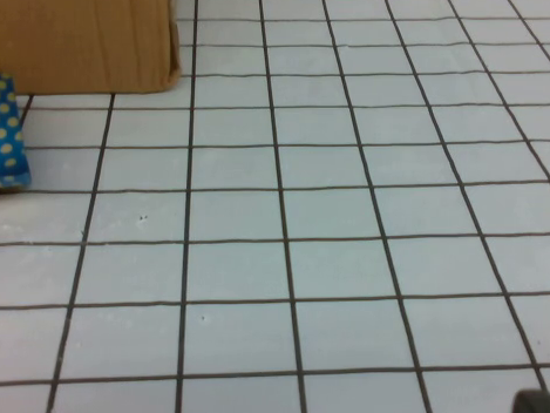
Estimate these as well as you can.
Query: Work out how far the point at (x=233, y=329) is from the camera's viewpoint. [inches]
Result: Approx. 11.6 in
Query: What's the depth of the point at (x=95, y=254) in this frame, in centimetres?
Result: Approx. 32.7 cm
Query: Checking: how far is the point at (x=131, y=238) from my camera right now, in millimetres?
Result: Approx. 335 mm
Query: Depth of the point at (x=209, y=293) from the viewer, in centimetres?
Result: Approx. 31.0 cm
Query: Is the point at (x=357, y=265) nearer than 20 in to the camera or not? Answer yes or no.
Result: Yes
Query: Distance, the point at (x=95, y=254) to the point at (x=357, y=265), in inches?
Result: Approx. 4.7 in
